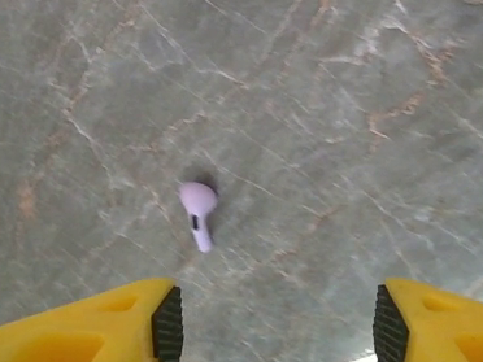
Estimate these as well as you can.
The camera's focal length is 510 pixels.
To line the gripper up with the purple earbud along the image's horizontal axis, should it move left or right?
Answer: left
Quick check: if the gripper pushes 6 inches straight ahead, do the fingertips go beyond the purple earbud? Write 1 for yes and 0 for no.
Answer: 1
